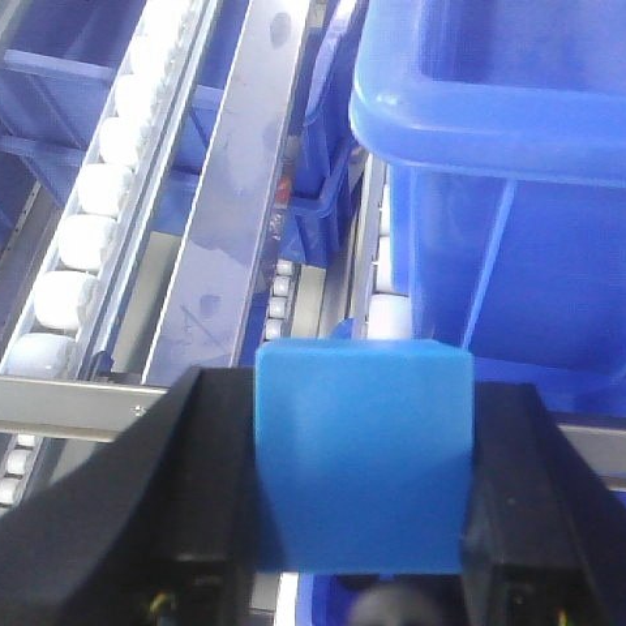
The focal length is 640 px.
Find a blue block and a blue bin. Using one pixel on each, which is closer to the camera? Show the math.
Blue block: at (363, 424), depth ~ 9.9 cm
Blue bin: at (577, 149), depth ~ 15.7 cm
Compare the depths: 9.9 < 15.7
Closer: blue block
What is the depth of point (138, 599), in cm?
7.2
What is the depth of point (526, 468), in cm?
9.1
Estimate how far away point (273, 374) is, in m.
0.10
